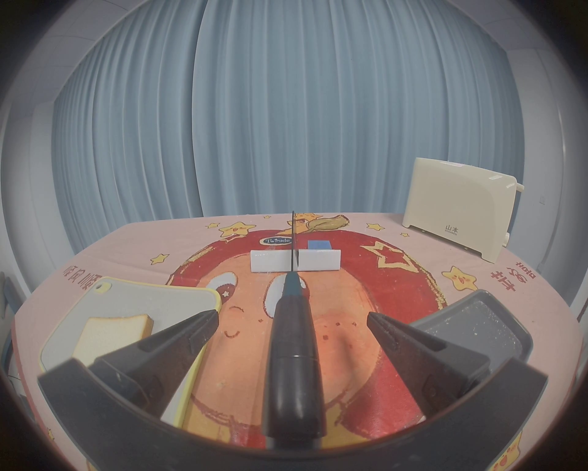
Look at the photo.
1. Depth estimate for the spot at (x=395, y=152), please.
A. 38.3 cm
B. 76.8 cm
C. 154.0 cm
B.
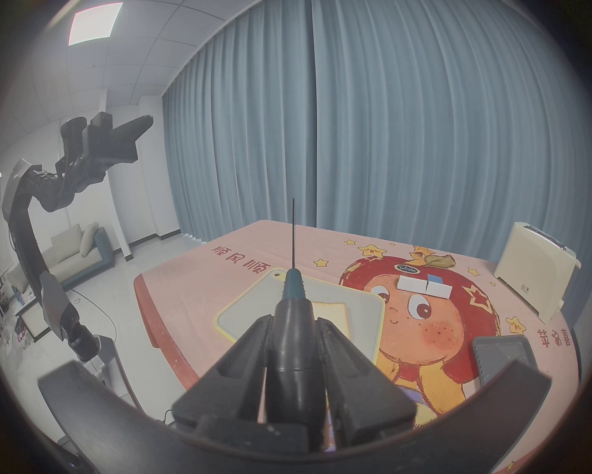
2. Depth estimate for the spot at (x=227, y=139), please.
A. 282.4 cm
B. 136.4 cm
B.
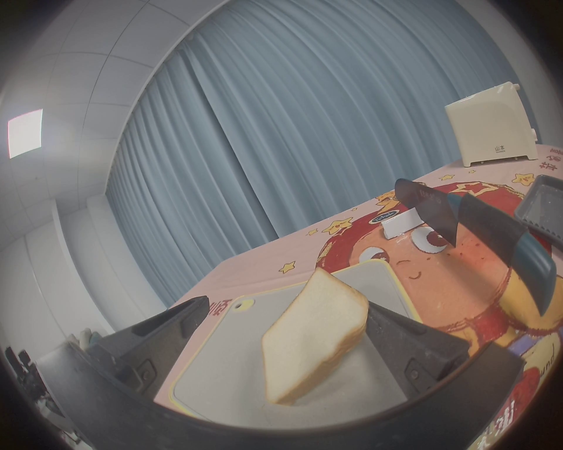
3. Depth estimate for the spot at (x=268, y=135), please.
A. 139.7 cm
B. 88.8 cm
B.
